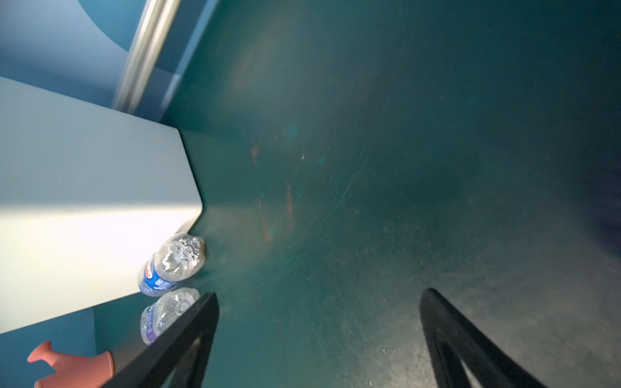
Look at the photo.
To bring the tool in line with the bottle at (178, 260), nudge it left.
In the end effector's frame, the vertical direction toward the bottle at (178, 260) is down.
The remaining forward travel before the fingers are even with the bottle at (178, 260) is 0.164m.
